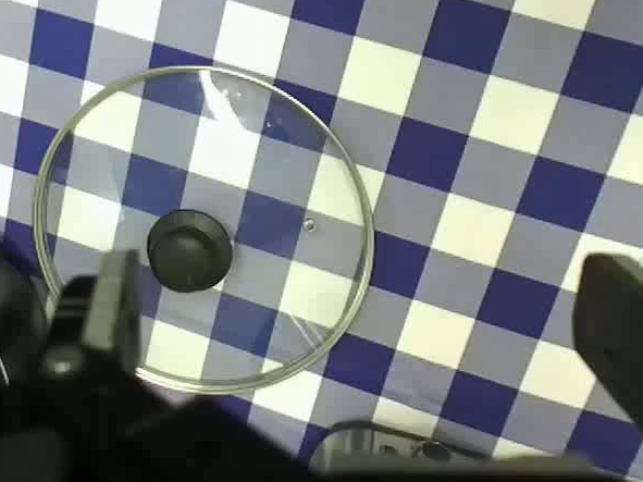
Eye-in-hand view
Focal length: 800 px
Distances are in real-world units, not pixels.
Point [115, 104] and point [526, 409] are 14 in apart.
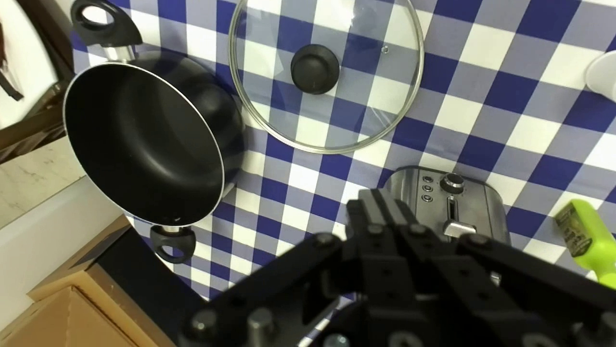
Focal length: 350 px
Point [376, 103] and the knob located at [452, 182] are 5 in apart.
